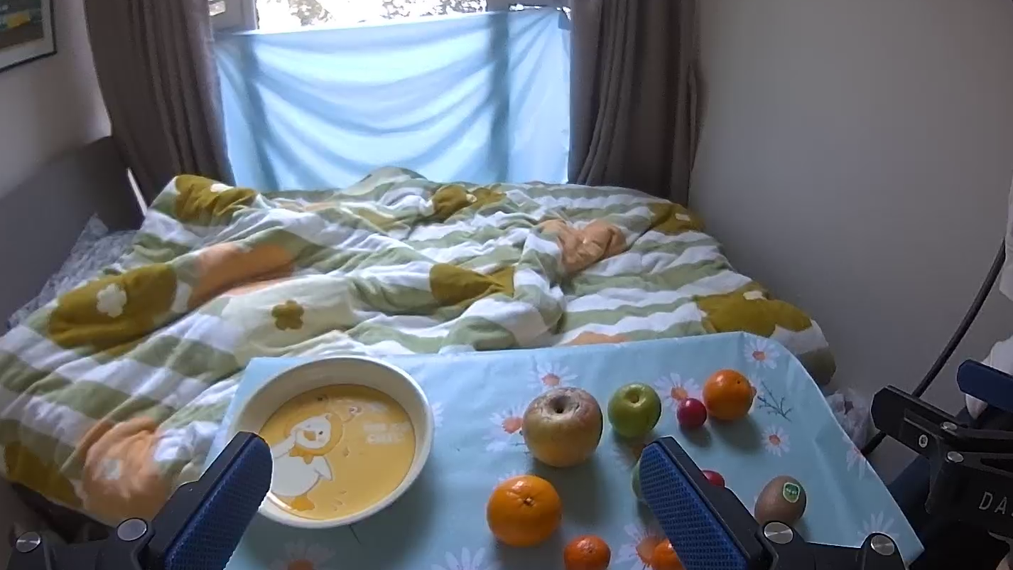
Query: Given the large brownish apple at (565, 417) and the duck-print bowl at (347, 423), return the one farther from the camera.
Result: Between the duck-print bowl at (347, 423) and the large brownish apple at (565, 417), the one that lies farther from the camera is the duck-print bowl.
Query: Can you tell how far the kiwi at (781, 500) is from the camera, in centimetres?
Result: Seen from the camera, the kiwi at (781, 500) lies at a depth of 27.7 centimetres.
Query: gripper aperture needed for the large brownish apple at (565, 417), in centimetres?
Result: The large brownish apple at (565, 417) measures 6.8 centimetres across.
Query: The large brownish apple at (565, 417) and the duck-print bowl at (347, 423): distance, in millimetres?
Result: As the crow flies, the large brownish apple at (565, 417) to the duck-print bowl at (347, 423) is 212 millimetres.
